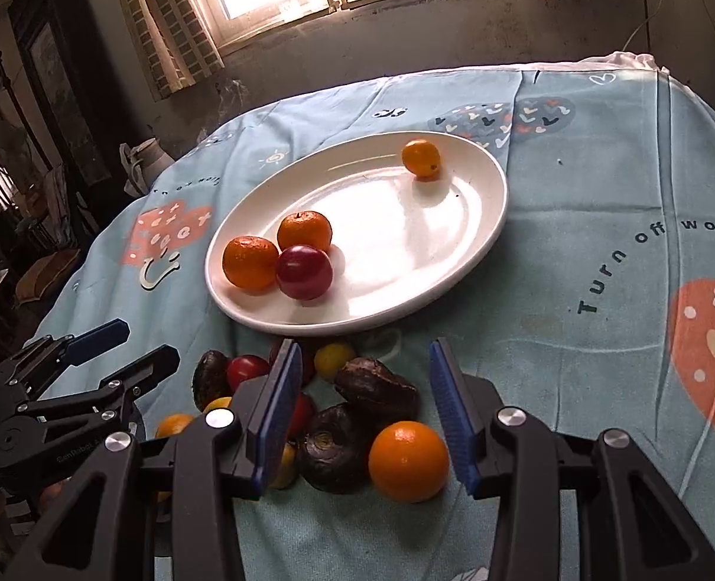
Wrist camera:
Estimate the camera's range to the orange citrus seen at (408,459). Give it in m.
0.14 m or so.

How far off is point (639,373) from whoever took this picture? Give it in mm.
Depth: 144 mm.

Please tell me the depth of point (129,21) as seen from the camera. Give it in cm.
The camera is 80 cm from point (129,21).

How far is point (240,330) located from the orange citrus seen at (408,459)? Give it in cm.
18 cm

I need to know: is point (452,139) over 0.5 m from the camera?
No.

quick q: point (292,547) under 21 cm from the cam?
Yes.

